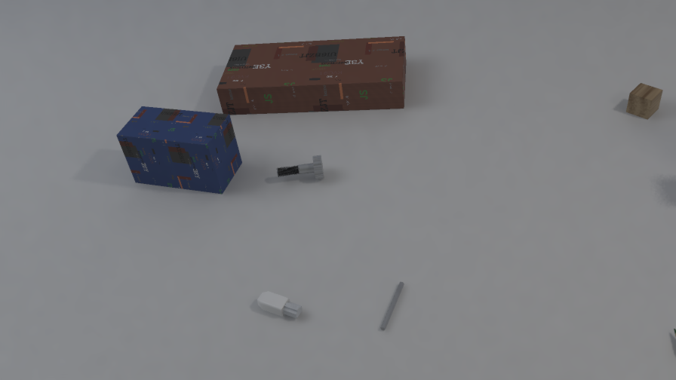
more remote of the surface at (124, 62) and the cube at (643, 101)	the surface at (124, 62)
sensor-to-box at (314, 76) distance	929 millimeters
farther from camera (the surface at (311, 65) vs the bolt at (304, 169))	the surface at (311, 65)
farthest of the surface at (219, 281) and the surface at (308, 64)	the surface at (308, 64)
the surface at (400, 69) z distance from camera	917 millimeters
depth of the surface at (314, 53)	975 millimeters
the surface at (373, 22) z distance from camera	1121 millimeters
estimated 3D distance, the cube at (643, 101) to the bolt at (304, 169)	425 millimeters
